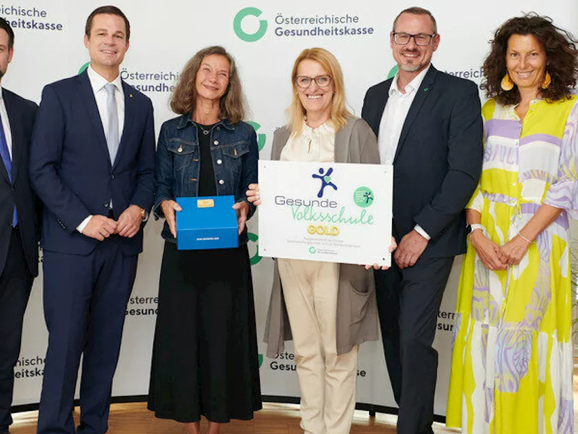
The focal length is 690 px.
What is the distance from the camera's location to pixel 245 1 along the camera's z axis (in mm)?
4192

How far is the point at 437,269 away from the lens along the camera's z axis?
3232mm

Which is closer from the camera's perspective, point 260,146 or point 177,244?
point 177,244

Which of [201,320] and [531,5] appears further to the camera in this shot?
[531,5]

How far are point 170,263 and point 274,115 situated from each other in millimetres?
1441

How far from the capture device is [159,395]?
10.4 ft

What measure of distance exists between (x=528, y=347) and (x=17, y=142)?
2.50 meters

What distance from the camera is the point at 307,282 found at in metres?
3.14

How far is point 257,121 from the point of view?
425 cm

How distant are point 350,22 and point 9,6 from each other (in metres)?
1.98

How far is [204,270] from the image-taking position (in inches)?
124

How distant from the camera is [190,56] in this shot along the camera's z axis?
420 centimetres

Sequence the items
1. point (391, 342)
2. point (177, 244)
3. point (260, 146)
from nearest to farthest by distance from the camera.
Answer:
point (177, 244), point (391, 342), point (260, 146)

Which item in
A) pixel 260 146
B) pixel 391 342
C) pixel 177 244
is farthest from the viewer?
pixel 260 146

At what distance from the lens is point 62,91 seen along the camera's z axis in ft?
10.3

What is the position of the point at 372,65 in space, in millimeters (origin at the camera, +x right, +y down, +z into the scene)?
(491, -894, 4131)

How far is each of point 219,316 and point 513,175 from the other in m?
1.46

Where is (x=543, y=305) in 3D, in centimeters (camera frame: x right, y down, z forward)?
(111, 39, 312)

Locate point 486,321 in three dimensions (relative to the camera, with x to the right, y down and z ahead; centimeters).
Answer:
(90, 48, 322)

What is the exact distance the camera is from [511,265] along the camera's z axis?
315 cm

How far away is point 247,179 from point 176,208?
400 millimetres

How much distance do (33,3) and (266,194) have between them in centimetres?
199
